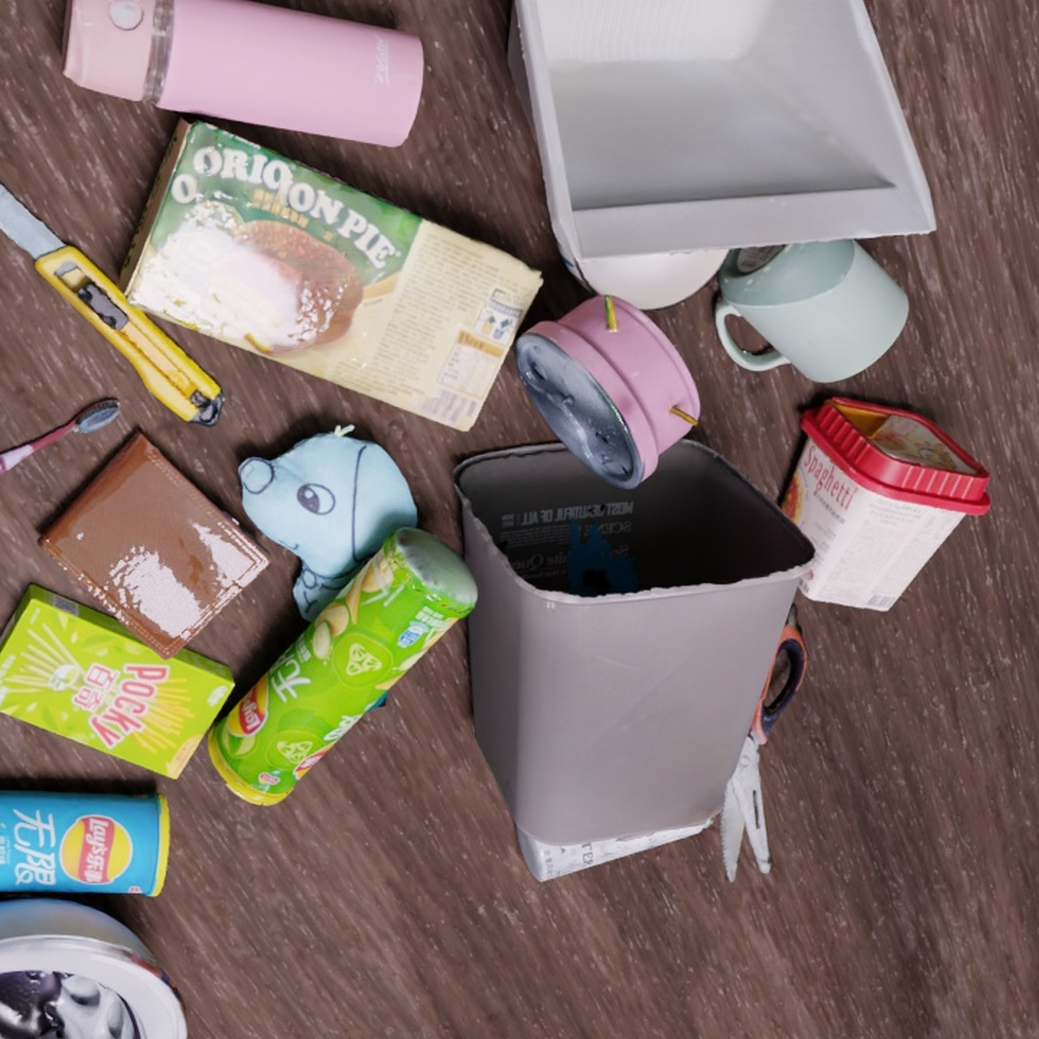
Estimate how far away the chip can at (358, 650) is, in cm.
88.5
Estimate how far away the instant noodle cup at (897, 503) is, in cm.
95.7
